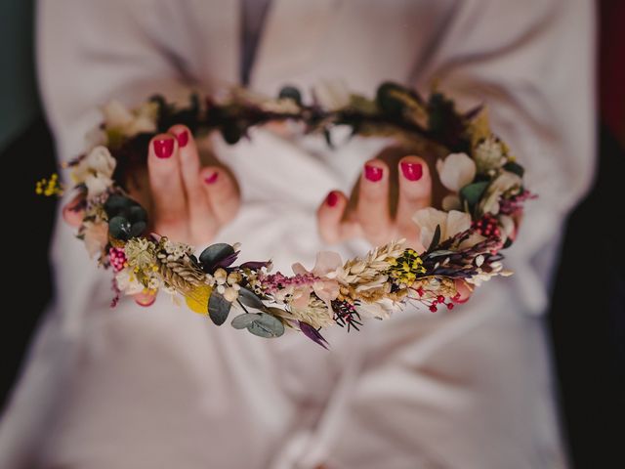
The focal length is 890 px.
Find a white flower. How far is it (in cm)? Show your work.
Pixel: (442, 221)
Endpoints: (414, 222), (470, 221)
Size in the image = √((470 − 414)² + (222 − 221)²) = 56 px
Physical size ≈ 2.6 cm
Depth = focal length × physical size ÷ size in the image = 890 × 2.6 ÷ 56 = 41.3 cm
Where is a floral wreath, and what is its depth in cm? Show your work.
Pixel: (329, 277)
Endpoints: (40, 191), (520, 211)
Size in the image = √((520 − 40)² + (211 − 191)²) = 480 px
Physical size ≈ 22.7 cm
Depth = focal length × physical size ÷ size in the image = 890 × 22.7 ÷ 480 = 42.1 cm
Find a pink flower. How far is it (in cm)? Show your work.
Pixel: (323, 278)
Endpoints: (304, 307), (333, 252)
Size in the image = √((333 − 304)² + (307 − 252)²) = 62 px
Physical size ≈ 2.8 cm
Depth = focal length × physical size ÷ size in the image = 890 × 2.8 ÷ 62 = 40.2 cm
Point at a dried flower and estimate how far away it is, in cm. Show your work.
Pixel: (456, 171)
Endpoints: (440, 178), (475, 163)
Size in the image = √((475 − 440)² + (178 − 163)²) = 38 px
Physical size ≈ 1.9 cm
Depth = focal length × physical size ÷ size in the image = 890 × 1.9 ÷ 38 = 44.5 cm
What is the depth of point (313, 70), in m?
0.604
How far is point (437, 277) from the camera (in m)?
0.405
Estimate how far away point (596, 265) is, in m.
0.605
